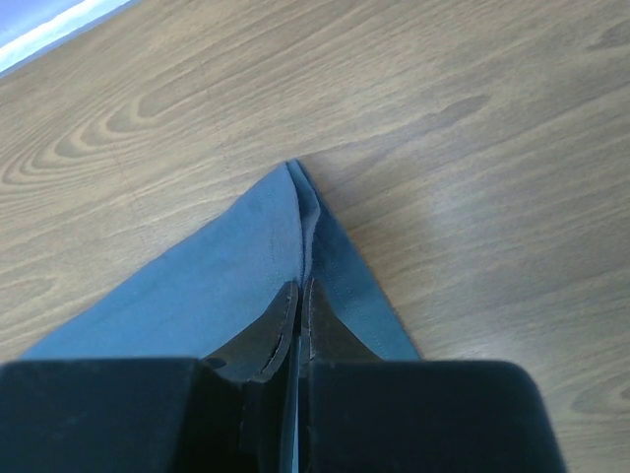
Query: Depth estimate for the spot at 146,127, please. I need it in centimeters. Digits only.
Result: 23.4
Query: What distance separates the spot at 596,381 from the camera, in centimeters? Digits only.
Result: 19.2
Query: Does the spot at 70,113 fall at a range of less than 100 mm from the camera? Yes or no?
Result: No
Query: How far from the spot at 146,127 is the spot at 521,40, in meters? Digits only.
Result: 0.211
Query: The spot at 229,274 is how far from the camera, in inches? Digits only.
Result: 8.7
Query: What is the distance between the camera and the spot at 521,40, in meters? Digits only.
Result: 0.190
